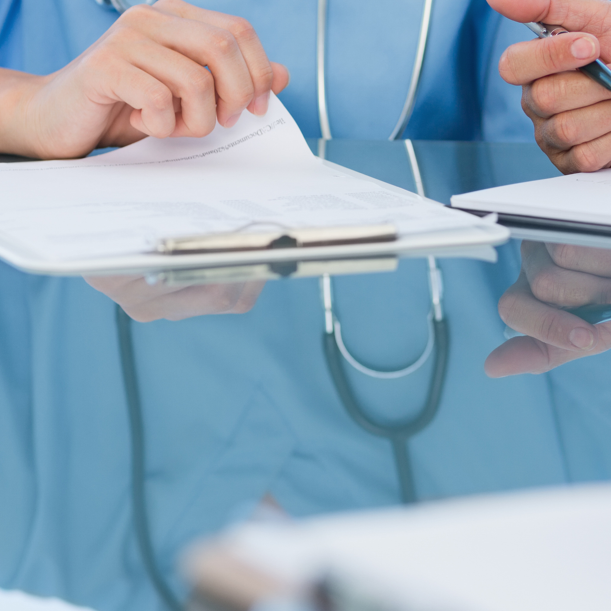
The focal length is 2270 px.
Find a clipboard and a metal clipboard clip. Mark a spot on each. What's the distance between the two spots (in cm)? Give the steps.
Clipboard: at (588, 609), depth: about 71.8 cm
Metal clipboard clip: at (275, 239), depth: about 124.8 cm
Gap across the image: about 20.5 cm
Depth gap = 124.8 - 71.8 = 53.0 cm
Distance = sqrt(gap across the image^2 + depth gap^2) = sqrt(20.5^2 + 53.0^2) = 56.8 cm
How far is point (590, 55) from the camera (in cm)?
155.7
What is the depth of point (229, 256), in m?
1.223
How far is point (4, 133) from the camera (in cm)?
164.4
